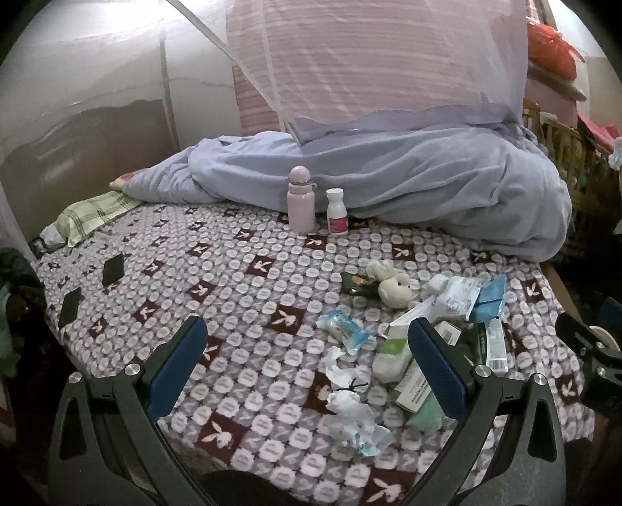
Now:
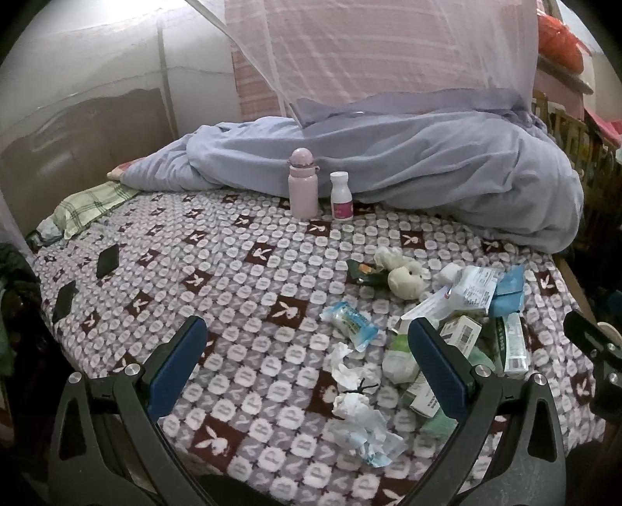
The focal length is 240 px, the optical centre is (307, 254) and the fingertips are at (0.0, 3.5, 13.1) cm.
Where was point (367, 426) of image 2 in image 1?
[358, 420]
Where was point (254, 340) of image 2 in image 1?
[256, 345]
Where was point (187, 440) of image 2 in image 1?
[194, 435]
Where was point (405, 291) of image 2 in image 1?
[394, 300]
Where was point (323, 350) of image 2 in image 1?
[318, 353]
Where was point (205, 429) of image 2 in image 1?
[210, 424]
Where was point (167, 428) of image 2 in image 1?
[175, 424]
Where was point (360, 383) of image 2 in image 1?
[351, 382]
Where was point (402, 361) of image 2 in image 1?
[390, 362]
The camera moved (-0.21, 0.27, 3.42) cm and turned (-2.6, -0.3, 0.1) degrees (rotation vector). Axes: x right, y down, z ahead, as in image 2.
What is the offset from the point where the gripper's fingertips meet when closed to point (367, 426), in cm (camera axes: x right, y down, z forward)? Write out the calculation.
In image 1: (358, 420)
Lens distortion: too large to triangulate
Depth ~ 17.5 cm
Right of the camera ~ 5.5 cm
Down from the camera ~ 15.9 cm
From the fingertips = (right, down, depth) - fingertips = (5.5, 15.9, 17.5) - (0.0, 3.5, 13.1) = (5.5, 12.4, 4.4) cm
Between the fingers? no
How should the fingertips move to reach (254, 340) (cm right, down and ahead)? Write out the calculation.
In image 1: (256, 345)
Lens distortion: small
Corrected for the turn = (256, 345) rotated by (2.6, 0.3, -0.1) degrees = (258, 333)
Parallax in y = 333 - 340 = -7 px, too small to triangulate
Depth ~ 31.0 cm
Right of the camera ~ -7.4 cm
Down from the camera ~ 11.8 cm
From the fingertips = (right, down, depth) - fingertips = (-7.4, 11.8, 31.0) - (0.0, 3.5, 13.1) = (-7.4, 8.3, 17.9) cm
Between the fingers? no
